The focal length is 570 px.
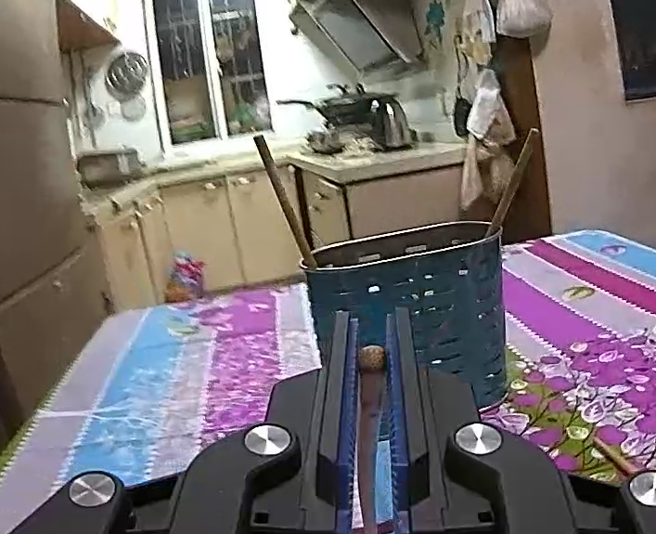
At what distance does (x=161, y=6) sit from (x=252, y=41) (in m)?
0.68

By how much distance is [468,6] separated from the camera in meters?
1.67

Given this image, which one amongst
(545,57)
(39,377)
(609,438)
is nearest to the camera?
(609,438)

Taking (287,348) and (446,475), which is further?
(287,348)

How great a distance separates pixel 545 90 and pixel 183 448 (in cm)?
153.8

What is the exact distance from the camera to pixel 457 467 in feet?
0.26

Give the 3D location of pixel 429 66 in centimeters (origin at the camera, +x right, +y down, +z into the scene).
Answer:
(44.0, -87.0, 235.9)

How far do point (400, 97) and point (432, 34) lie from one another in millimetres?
600

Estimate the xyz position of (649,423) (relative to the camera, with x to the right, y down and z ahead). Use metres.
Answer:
(0.230, 0.124, 0.362)

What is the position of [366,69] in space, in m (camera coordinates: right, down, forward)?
(0.200, -1.034, 2.874)

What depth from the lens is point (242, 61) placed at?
364.2cm

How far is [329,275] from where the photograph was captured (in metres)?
0.40

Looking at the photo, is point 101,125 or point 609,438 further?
point 101,125

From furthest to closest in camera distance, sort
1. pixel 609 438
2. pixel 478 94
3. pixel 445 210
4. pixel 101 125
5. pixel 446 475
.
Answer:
pixel 101 125
pixel 445 210
pixel 478 94
pixel 609 438
pixel 446 475

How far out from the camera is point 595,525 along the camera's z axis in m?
0.07

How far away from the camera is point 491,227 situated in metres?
0.43

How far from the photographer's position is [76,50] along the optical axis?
10.572 feet

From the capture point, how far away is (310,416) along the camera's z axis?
0.09m

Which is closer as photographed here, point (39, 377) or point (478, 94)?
point (39, 377)

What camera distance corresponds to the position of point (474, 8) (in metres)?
1.63

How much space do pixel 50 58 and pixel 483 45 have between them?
125.3cm

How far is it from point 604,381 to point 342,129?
7.033 ft

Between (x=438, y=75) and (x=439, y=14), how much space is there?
0.907 feet
